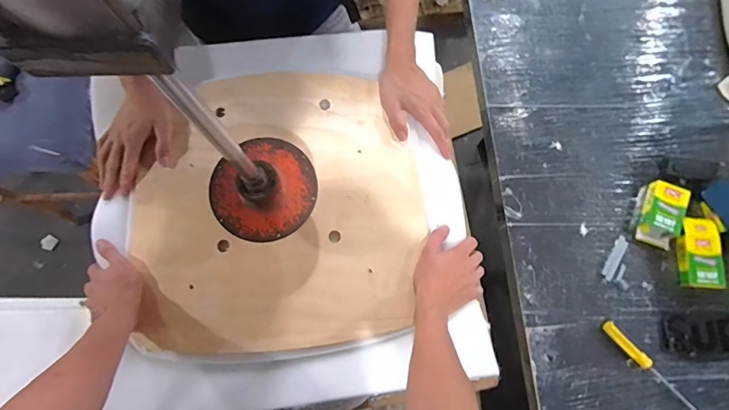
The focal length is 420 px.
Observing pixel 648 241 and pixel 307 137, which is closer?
pixel 307 137

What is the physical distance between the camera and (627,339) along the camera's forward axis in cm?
91.5

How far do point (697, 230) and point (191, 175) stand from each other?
1.081m

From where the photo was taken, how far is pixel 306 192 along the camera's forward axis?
1.898 feet

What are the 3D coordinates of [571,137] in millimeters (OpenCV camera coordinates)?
(511, -168, 1046)

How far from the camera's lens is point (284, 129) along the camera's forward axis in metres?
0.686

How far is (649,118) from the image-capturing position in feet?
3.450

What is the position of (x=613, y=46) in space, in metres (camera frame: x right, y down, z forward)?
(0.643, -0.410, 1.094)

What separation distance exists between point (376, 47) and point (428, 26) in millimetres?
1241

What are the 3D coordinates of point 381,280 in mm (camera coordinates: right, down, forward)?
(25, 114, 642)

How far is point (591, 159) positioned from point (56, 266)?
2.029 metres

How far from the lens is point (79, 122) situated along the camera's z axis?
111.1 cm

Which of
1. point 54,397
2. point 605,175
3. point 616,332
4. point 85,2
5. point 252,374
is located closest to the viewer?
point 85,2

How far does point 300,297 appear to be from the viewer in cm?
63.4

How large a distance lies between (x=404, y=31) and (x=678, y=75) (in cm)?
84.3

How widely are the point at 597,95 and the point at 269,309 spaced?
37.39 inches

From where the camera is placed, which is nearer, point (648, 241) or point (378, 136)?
point (378, 136)

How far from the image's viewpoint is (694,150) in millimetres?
1032

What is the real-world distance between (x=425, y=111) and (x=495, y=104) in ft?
1.461

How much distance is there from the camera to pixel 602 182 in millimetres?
1022

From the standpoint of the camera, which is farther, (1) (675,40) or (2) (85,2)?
(1) (675,40)

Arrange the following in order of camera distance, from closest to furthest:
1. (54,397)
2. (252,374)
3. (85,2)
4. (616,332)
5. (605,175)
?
(85,2) → (54,397) → (252,374) → (616,332) → (605,175)

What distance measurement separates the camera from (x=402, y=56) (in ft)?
2.207
